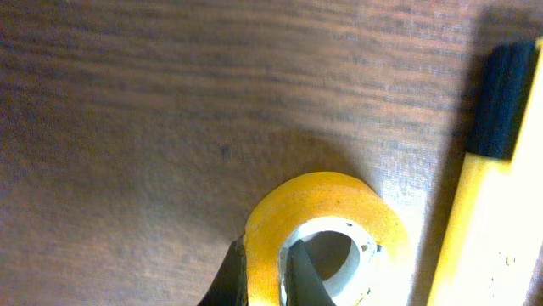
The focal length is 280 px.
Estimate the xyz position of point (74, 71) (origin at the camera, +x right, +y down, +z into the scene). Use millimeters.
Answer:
(-69, -28, 96)

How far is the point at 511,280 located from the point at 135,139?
0.136 meters

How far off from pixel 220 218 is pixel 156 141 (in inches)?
1.45

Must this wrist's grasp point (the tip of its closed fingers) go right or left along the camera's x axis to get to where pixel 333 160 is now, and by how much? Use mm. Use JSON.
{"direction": "right", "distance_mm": 23}

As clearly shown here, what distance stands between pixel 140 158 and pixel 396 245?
0.092m

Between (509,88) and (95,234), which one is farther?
(95,234)

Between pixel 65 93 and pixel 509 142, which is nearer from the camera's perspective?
pixel 509 142

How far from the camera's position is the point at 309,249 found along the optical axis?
102mm

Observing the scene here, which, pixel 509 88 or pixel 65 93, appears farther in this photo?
pixel 65 93

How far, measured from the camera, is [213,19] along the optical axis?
0.090m

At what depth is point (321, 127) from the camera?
9.6 centimetres

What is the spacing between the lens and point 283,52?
0.091 meters

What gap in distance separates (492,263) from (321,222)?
0.193 ft

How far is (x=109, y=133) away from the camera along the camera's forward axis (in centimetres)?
10.0

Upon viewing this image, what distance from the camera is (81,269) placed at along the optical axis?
11.3 centimetres

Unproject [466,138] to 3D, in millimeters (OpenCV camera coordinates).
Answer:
(68, -4, 94)

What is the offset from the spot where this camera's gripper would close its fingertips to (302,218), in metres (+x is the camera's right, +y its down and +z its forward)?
(0.010, -0.016, -0.014)

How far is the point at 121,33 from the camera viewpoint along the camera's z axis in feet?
0.304

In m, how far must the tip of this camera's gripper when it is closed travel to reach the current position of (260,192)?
0.021

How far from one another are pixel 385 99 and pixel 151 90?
0.081 metres

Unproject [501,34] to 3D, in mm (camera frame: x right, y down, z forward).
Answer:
(74, -37, 86)

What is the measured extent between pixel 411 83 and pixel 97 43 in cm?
10.8

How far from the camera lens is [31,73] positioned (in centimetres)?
9.7

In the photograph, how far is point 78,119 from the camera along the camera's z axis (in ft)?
0.327

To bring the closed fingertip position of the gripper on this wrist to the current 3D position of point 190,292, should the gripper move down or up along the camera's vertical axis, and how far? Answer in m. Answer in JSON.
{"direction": "down", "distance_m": 0.023}
